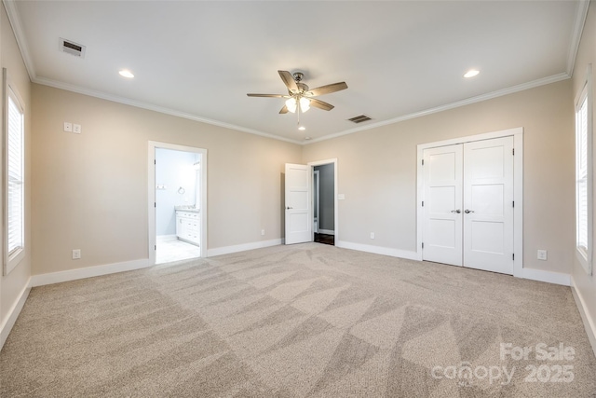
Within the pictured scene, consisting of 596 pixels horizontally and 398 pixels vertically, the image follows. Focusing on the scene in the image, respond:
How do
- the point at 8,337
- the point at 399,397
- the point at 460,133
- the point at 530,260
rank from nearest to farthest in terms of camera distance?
the point at 399,397
the point at 8,337
the point at 530,260
the point at 460,133

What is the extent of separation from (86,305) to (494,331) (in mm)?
3935

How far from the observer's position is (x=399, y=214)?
4.66m

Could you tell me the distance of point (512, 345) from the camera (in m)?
1.85

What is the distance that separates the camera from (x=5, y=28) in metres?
1.99

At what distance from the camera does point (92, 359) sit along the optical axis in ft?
5.59

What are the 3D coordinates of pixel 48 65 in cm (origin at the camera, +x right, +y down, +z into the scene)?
(-293, -157, 286)

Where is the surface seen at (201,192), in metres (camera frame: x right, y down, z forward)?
(-1.85, -0.13, 4.66)

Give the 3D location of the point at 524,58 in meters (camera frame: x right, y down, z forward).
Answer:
(2.54, -1.58, 2.72)

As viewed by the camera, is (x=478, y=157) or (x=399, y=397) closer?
(x=399, y=397)

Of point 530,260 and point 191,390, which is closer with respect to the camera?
point 191,390

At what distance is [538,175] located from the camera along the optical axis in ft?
10.7

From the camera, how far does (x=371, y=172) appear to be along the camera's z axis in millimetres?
5105

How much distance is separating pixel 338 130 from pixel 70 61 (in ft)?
14.5

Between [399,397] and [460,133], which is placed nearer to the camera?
[399,397]

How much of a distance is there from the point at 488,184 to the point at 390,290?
2314 mm

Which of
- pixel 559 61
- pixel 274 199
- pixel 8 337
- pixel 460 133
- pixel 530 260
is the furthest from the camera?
pixel 274 199

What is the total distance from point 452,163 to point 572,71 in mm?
1638

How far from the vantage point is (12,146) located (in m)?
2.37

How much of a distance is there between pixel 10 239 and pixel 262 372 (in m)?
2.67

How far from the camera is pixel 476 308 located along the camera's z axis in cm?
248

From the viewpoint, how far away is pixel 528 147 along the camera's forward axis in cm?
335

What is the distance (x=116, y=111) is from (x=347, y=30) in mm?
3592
